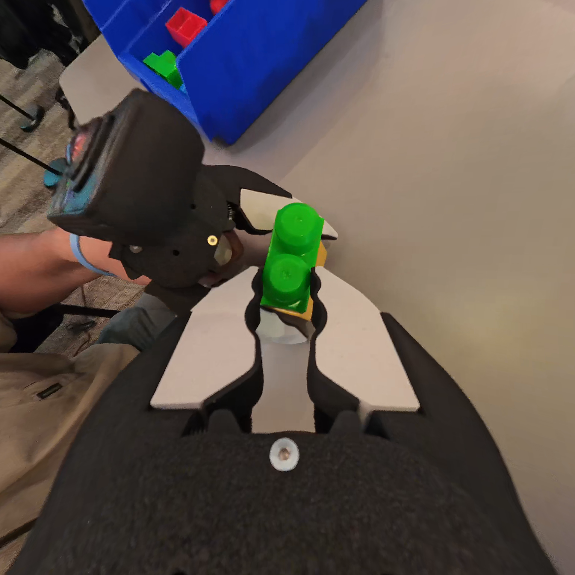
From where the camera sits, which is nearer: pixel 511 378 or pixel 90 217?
pixel 90 217

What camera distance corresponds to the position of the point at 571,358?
6.52 inches

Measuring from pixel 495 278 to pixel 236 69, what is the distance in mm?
298

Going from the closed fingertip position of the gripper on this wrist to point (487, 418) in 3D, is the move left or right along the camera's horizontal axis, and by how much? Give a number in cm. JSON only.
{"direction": "right", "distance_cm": 14.2}

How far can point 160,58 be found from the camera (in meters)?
0.315

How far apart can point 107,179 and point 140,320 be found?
0.468 metres

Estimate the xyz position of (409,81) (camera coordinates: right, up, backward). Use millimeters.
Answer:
(125, 212, -248)

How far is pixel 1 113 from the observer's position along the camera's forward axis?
2150 millimetres

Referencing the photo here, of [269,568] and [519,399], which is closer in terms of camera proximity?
[269,568]

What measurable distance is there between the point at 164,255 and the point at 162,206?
79mm

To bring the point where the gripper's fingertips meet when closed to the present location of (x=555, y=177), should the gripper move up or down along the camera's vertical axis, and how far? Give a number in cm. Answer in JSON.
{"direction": "up", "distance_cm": 7.8}

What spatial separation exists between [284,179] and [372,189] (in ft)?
0.307

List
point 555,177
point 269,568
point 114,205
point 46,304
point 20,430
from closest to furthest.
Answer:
point 269,568
point 114,205
point 555,177
point 20,430
point 46,304

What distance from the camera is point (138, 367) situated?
7.1cm

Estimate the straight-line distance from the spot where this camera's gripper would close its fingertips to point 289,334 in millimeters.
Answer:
63

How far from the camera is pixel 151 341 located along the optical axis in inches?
17.48

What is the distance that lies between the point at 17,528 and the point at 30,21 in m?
2.086

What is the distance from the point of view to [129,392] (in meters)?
0.065

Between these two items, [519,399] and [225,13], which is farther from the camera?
[225,13]

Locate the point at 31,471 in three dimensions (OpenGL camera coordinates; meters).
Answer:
(-0.244, -0.175, -0.230)

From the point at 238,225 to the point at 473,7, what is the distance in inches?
13.15

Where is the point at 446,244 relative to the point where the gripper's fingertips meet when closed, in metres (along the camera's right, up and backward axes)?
(0.135, 0.027, -0.060)

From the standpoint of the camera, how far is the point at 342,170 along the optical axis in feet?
0.810

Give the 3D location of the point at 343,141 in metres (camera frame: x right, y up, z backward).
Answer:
(0.059, 0.154, -0.254)

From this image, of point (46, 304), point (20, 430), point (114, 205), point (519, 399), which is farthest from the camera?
point (46, 304)

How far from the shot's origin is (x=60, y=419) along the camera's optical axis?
277mm

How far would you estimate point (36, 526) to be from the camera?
0.043m
